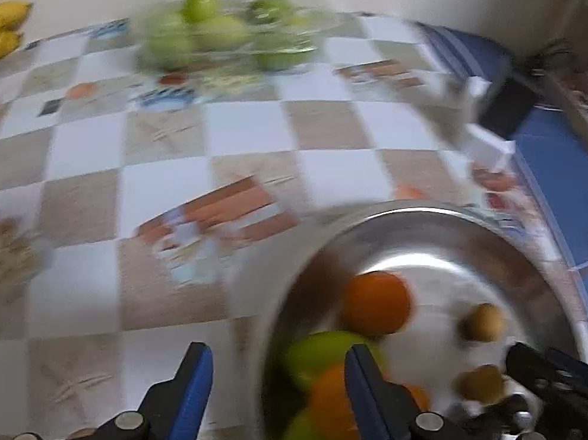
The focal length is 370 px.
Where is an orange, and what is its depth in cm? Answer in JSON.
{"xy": [375, 305], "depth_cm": 18.9}
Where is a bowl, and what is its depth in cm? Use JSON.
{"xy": [454, 262], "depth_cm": 23.2}
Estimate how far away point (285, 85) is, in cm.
30.5
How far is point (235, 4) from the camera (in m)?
0.328
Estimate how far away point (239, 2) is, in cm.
32.8
